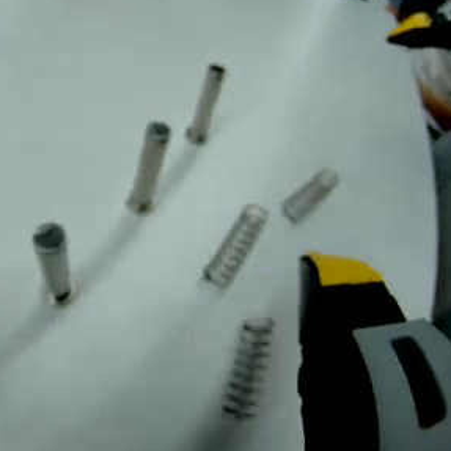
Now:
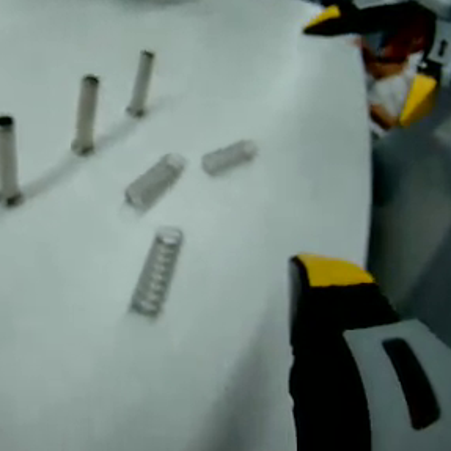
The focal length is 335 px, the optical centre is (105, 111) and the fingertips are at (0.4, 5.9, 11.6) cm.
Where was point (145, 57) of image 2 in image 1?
[212, 73]
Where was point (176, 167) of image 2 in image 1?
[257, 221]
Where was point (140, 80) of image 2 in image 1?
[204, 103]
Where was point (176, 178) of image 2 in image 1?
[257, 234]
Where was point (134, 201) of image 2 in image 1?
[213, 277]
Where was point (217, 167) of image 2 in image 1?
[300, 213]
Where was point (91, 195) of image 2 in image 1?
[158, 267]
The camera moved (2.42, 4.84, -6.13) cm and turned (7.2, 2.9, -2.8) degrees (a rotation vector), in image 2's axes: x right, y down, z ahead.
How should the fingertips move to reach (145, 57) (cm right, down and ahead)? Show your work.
In image 1: (212, 73)
Lens distortion: small
Without the rotation = (212, 73) rotated by (-7.2, -2.9, 2.8) degrees = (194, 120)
Shift in y = 120 − 57 = 63 px
Pixels from centre = 120 − 111 = 9 px
Depth = (focal length × move down − pixels from centre × move ahead) / shift = (335 × 4.84 − 9 × (-6.13)) / 63 = (1621.4 − (-55.17)) / 63 = 1676.57 / 63 = 26.6 cm
Right of the camera = (x − centre x) × depth / focal length = (145 − 105) × 26.6 / 335 = 3.2 cm
Down from the camera = (y − centre y) × depth / focal length = (57 − 111) × 26.6 / 335 = -4.3 cm
From the fingertips = (right, down, depth) − fingertips = (3.2, -4.3, 26.6) − (0.4, 5.9, 11.6) = (2.8, -10.2, 15.0) cm
Between the fingers? no
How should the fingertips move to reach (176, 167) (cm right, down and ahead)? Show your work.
In image 1: (257, 221)
Lens distortion: too large to triangulate
Depth by eye ≈ 22.8 cm
Right of the camera ≈ 5.0 cm
Down from the camera ≈ 3.9 cm
From the fingertips = (right, down, depth) − fingertips = (5.0, 3.9, 22.8) − (0.4, 5.9, 11.6) = (4.6, -2.0, 11.2) cm
Between the fingers? no
